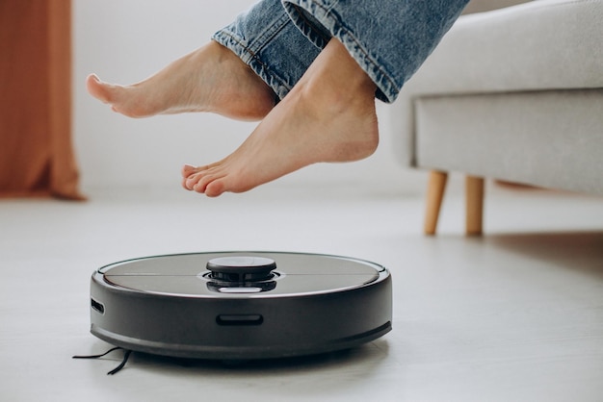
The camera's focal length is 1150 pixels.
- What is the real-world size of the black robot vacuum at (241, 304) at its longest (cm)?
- 35.9 centimetres
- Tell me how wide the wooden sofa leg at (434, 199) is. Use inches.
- 1.3 inches
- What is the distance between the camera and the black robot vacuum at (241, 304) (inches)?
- 52.5 inches
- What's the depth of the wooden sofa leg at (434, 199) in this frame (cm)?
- 250.8 centimetres
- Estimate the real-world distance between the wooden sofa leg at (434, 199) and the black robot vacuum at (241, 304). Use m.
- 1.234 metres
